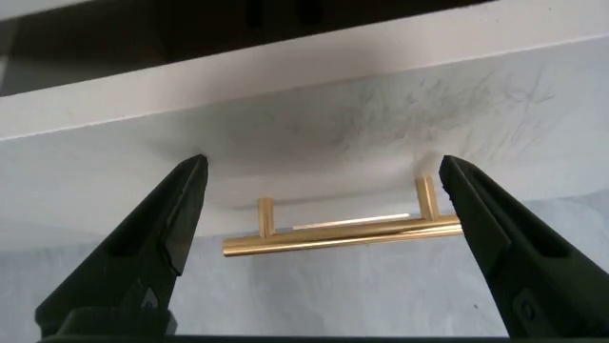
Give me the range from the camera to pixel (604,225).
~53.3 cm
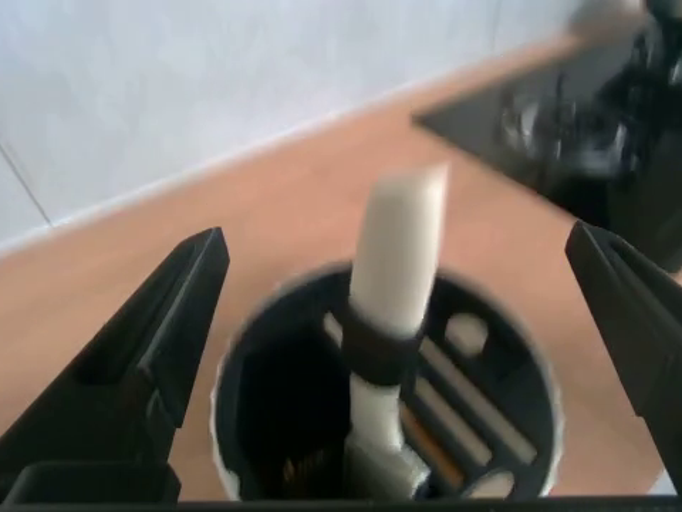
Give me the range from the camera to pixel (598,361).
~40.5 cm
